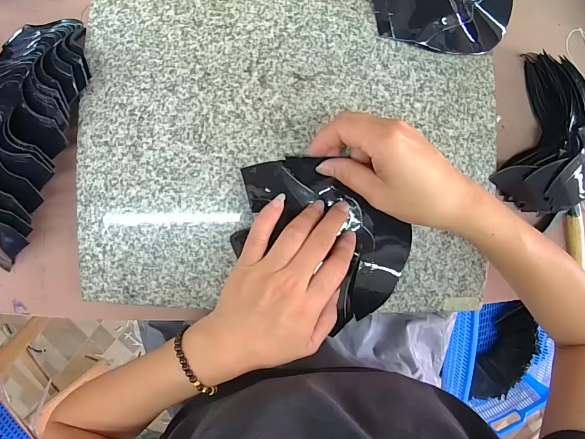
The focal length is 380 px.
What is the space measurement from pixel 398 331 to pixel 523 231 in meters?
0.19

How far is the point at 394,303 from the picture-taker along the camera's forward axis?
338mm

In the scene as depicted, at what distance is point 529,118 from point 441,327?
0.895 feet

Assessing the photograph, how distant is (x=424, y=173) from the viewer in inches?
9.92

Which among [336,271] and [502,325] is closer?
[336,271]

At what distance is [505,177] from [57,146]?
421 mm

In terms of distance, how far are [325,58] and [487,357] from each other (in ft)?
2.73

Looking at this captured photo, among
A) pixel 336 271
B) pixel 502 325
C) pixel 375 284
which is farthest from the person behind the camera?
pixel 502 325

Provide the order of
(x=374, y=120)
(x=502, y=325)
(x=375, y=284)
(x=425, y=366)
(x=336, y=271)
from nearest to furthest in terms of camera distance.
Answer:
(x=374, y=120) → (x=336, y=271) → (x=375, y=284) → (x=425, y=366) → (x=502, y=325)

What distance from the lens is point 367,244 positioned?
0.32 metres

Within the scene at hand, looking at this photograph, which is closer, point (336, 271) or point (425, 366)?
point (336, 271)

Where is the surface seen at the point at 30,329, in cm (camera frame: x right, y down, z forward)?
(-68.3, 28.1, 78.3)

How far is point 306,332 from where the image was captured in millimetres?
290

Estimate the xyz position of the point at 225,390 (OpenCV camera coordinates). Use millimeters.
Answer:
(-55, 145, 294)

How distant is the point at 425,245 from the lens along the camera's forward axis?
336 millimetres

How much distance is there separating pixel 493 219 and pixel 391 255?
3.92 inches

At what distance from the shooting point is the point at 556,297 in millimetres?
258

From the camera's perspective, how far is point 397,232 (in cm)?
32.7

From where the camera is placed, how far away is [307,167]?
307 millimetres

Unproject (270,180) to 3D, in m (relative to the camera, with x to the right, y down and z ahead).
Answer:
(-0.018, -0.033, 0.313)

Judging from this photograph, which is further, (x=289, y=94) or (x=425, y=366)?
(x=425, y=366)

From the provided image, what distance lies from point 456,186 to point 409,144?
47mm

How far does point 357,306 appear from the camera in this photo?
32.8cm
